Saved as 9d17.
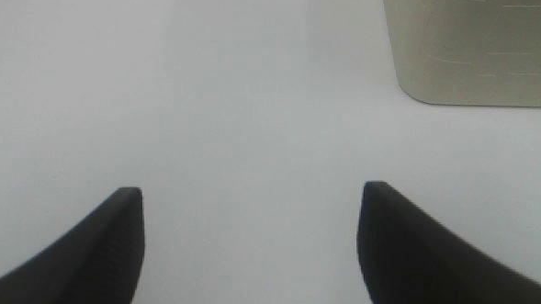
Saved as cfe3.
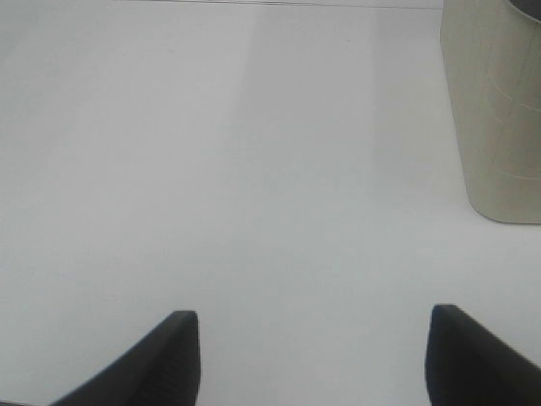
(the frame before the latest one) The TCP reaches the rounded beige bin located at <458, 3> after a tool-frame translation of 15.3 centimetres to the right, 1.8 centimetres up and 22.4 centimetres forward.
